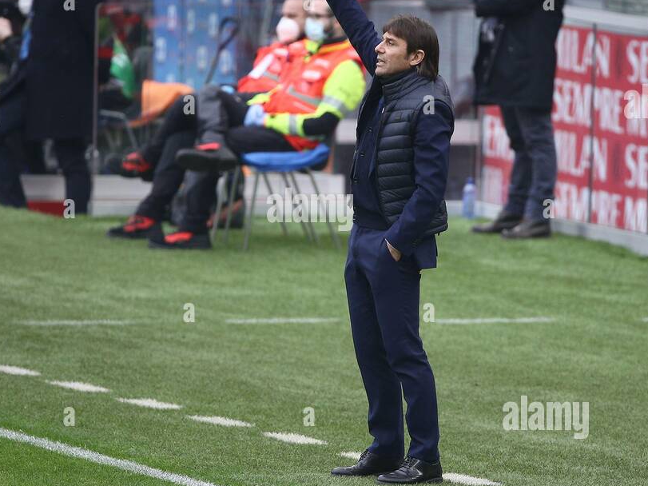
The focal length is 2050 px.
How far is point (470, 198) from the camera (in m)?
18.09
